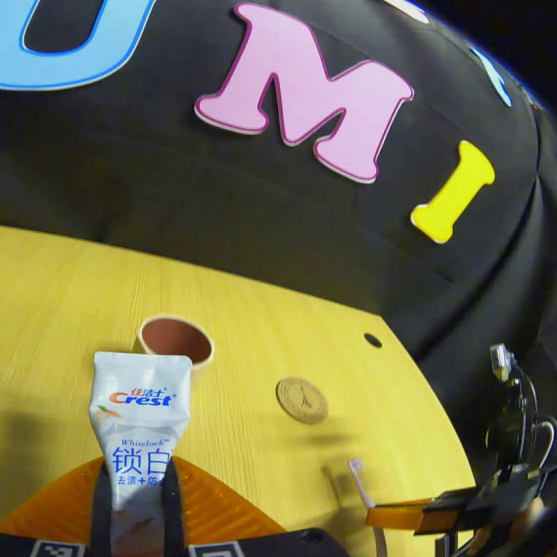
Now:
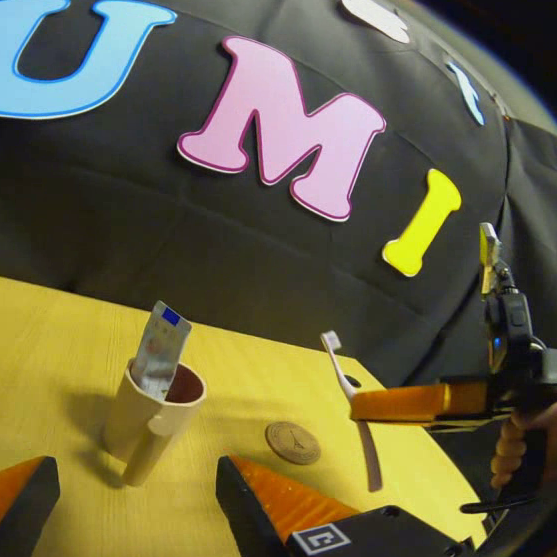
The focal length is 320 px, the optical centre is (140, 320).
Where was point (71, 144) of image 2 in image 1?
[89, 108]
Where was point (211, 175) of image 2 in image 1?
[231, 136]
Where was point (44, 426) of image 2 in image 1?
[69, 375]
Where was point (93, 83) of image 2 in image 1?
[104, 52]
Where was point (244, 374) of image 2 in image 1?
[263, 326]
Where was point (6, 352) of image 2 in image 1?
[37, 307]
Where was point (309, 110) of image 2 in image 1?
[331, 74]
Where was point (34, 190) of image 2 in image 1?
[57, 152]
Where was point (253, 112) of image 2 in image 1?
[272, 75]
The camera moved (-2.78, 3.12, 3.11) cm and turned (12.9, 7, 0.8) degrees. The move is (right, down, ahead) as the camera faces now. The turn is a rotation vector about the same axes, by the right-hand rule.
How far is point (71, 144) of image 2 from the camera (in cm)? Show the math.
Match in image 1: (89, 108)
Lens distortion: too large to triangulate
Estimated depth ≈ 40.1 cm
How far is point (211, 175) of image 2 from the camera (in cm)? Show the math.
Match in image 1: (231, 136)
Lens distortion: too large to triangulate
Estimated depth ≈ 44.2 cm
